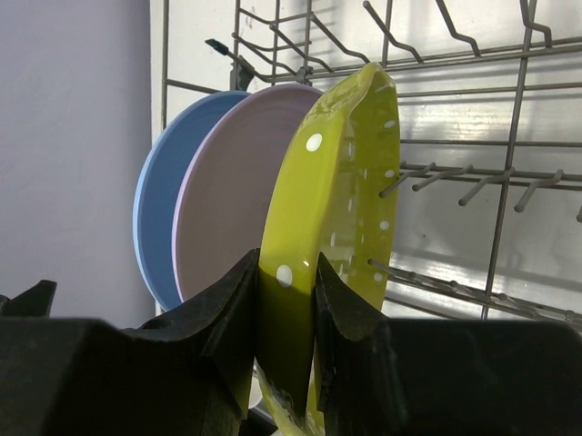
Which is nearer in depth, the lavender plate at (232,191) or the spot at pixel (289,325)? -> The spot at pixel (289,325)
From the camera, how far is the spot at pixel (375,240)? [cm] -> 26.7 cm
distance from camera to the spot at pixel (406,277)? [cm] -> 34.4 cm
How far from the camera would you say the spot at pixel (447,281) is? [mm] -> 332 mm
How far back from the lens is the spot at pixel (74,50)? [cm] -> 56.2 cm
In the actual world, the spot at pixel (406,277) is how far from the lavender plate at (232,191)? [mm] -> 202 mm
